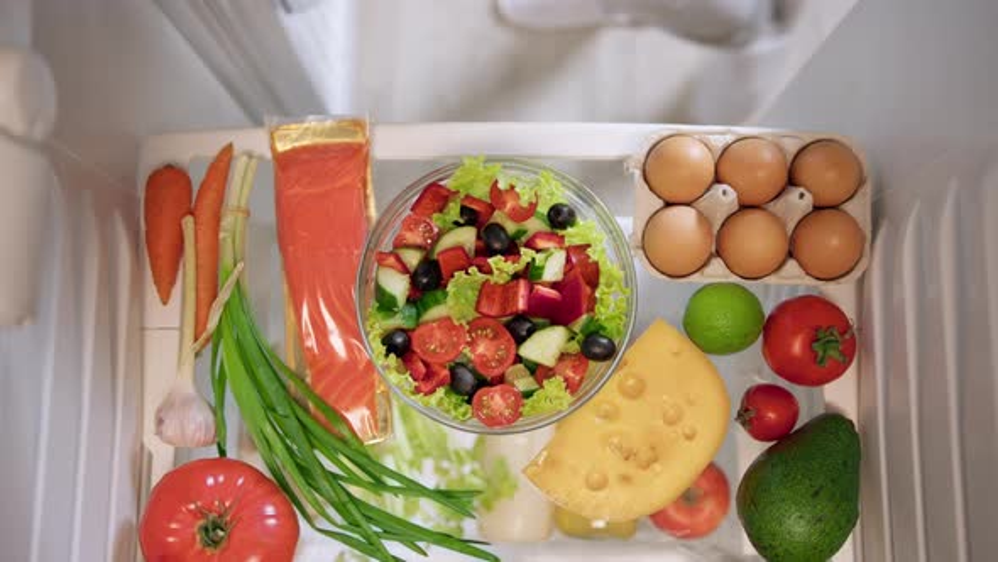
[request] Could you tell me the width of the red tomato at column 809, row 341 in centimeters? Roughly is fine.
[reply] 6 centimetres
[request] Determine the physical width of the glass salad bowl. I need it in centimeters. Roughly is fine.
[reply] 18 centimetres
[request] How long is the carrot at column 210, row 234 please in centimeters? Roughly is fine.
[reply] 14 centimetres
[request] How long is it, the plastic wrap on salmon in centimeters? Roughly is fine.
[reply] 22 centimetres
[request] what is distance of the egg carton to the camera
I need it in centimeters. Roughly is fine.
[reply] 80 centimetres
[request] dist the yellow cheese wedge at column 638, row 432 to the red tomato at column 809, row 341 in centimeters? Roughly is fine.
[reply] 13 centimetres
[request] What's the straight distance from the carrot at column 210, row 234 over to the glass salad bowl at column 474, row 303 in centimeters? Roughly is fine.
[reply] 21 centimetres
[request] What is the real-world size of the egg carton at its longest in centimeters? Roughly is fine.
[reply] 16 centimetres
